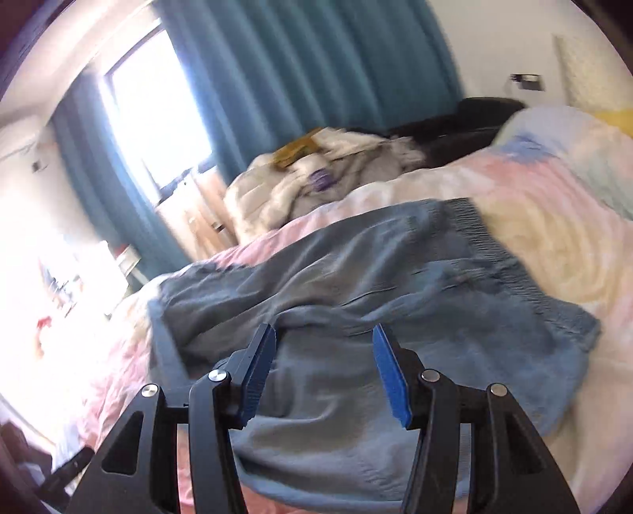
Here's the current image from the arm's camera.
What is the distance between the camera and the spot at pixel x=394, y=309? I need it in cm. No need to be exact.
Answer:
Maybe 28 centimeters.
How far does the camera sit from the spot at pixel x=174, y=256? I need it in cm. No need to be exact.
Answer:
Somewhere near 164 centimeters.
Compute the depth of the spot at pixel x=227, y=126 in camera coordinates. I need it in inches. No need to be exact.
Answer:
I'd estimate 47 inches.
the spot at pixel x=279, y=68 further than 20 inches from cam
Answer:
Yes
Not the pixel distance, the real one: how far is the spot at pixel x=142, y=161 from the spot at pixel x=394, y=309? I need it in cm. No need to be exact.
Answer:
My estimate is 203 centimeters.
